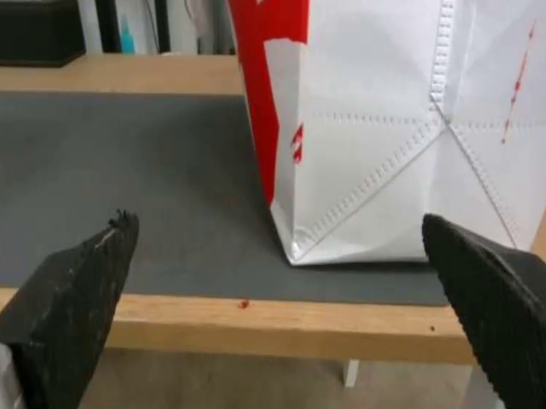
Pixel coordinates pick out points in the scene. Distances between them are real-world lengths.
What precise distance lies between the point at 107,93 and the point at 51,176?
23.8 cm

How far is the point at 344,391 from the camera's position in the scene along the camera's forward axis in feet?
3.672

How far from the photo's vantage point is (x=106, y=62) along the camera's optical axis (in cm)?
75.4

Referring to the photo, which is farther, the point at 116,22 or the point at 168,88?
the point at 116,22

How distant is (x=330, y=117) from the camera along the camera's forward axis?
0.254 meters

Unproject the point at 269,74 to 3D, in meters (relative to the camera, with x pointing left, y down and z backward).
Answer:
(0.003, -0.073, -0.266)

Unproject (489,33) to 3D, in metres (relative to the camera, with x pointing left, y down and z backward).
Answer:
(-0.140, -0.083, -0.236)

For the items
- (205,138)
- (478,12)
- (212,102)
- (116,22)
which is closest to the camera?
(478,12)

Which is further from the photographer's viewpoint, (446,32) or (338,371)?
(338,371)

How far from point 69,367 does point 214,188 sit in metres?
0.308

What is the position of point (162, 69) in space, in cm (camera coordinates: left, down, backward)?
(22.8, -20.9, -72.2)

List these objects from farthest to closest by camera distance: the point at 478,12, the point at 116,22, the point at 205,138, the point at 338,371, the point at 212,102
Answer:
the point at 338,371 > the point at 116,22 > the point at 212,102 > the point at 205,138 > the point at 478,12

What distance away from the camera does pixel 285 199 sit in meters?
0.286

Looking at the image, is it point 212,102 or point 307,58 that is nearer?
point 307,58

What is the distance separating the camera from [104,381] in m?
1.106

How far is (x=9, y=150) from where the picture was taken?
43.7 centimetres

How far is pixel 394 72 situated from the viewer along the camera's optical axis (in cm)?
24.3

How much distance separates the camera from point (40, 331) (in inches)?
2.73

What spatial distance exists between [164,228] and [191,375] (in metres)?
0.921

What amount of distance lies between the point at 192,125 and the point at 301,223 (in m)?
0.280

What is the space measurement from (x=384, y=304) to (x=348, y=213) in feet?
0.195

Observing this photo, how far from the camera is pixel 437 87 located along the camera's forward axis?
245mm

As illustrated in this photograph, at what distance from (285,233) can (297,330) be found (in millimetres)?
64
